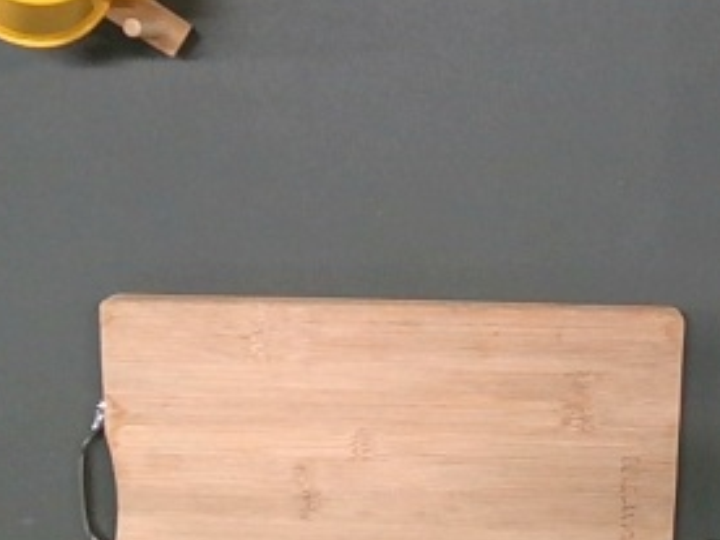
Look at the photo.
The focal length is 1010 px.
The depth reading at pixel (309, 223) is 586 millimetres.
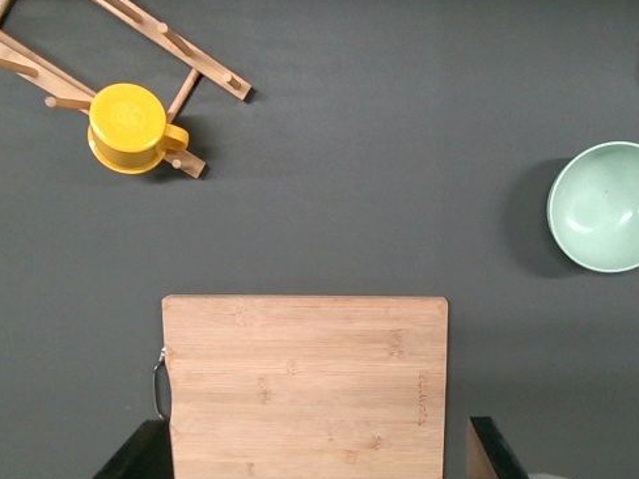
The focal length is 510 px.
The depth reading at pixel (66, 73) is 602 millimetres.
